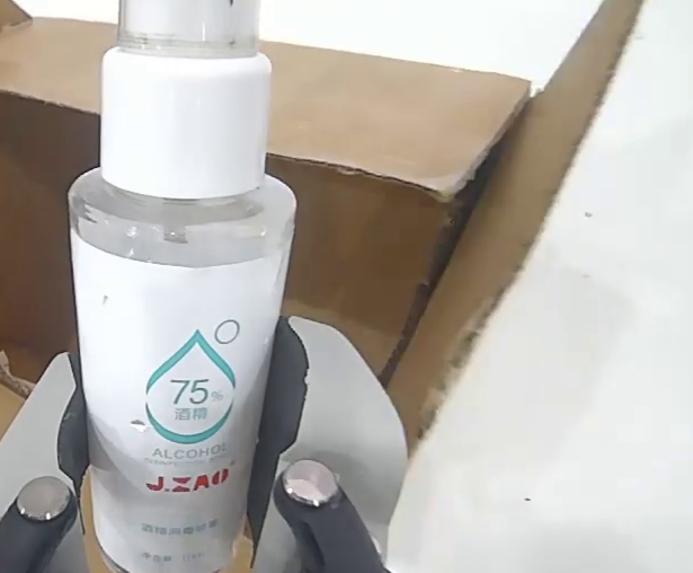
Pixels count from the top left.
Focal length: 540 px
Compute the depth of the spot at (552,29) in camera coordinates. 45.5 cm
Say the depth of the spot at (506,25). 46.3 cm
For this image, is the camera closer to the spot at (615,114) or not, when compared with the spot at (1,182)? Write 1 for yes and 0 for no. 0
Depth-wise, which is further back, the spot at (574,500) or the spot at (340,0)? the spot at (340,0)
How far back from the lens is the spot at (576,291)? 40.8 cm
